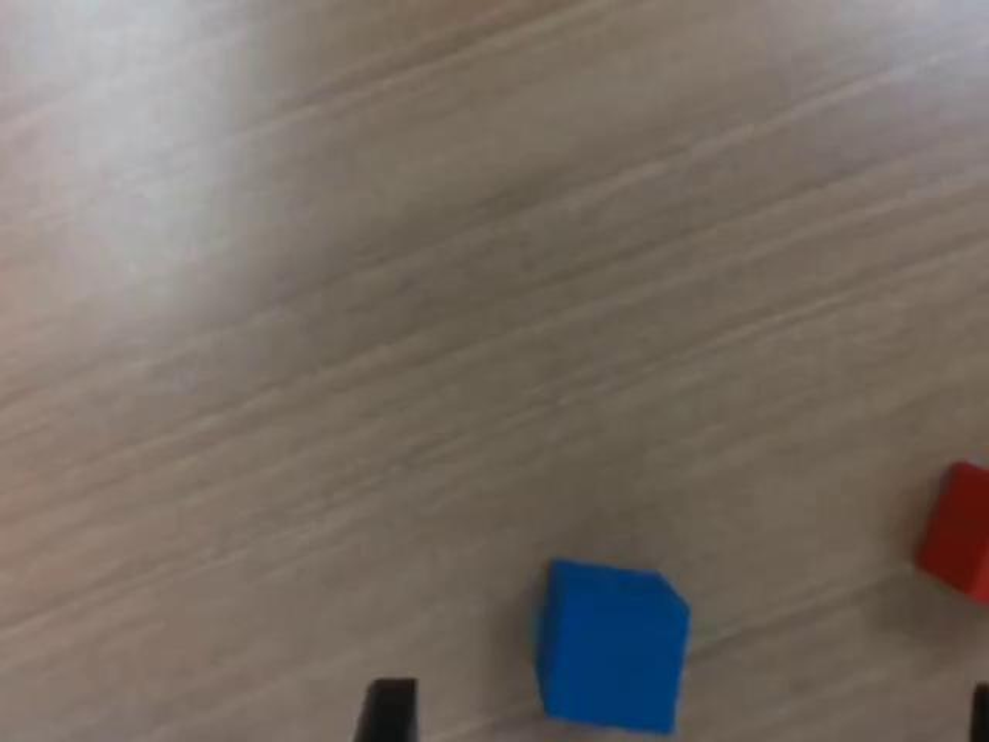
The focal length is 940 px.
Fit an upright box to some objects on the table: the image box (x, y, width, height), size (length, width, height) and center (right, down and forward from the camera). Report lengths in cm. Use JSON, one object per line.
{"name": "blue cube", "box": [536, 560, 153, 174], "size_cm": [2.6, 2.5, 3.2], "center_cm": [2.3, 5.5, 19.7]}

